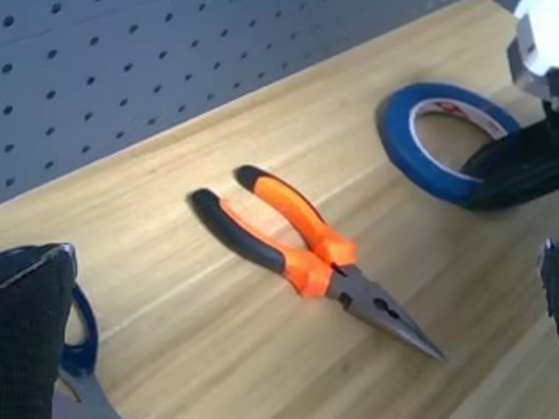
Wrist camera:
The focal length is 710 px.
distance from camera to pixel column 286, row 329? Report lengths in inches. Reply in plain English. From where the picture was taken, pixel column 286, row 329 is about 14.6 inches away.
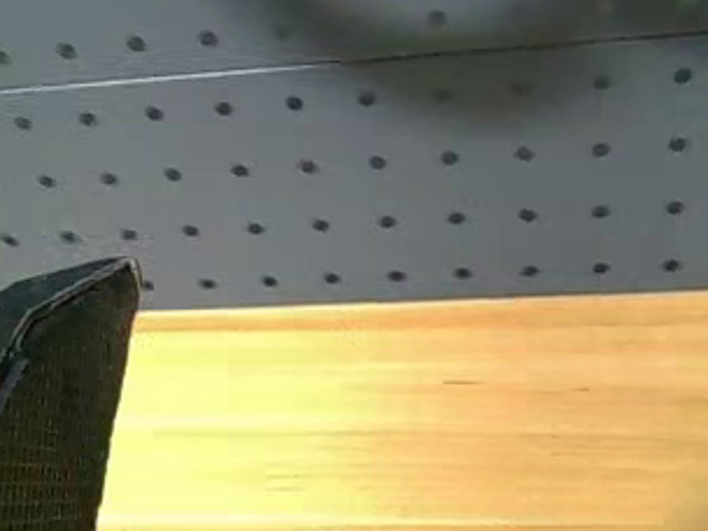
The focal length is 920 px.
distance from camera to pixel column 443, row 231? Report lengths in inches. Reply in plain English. From where the picture was taken, pixel column 443, row 231 is about 12.4 inches away.
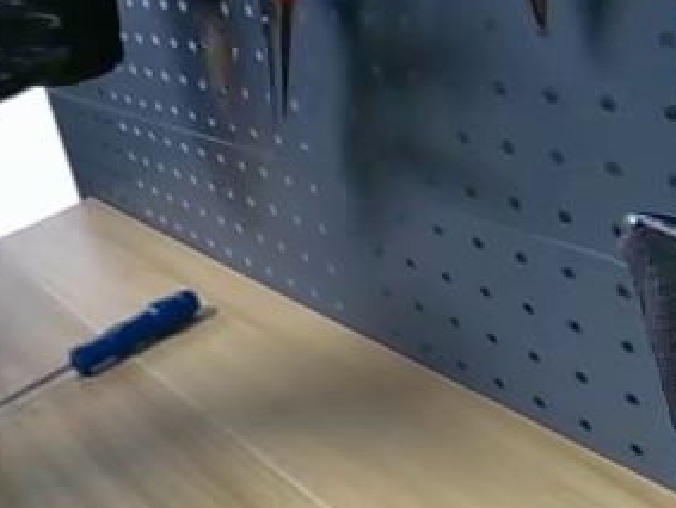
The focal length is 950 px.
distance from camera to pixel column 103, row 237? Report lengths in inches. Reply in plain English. From where the picture was taken, pixel column 103, row 237 is about 29.1 inches away.
